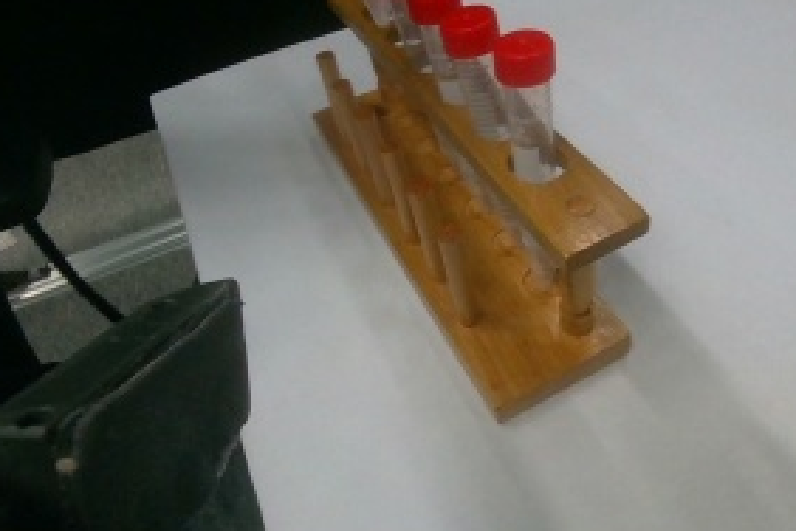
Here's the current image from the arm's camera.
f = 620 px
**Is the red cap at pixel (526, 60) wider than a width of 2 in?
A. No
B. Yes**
A.

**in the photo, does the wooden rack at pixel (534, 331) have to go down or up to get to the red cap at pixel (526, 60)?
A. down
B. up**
B.

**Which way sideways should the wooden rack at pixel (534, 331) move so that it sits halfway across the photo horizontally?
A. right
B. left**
B.

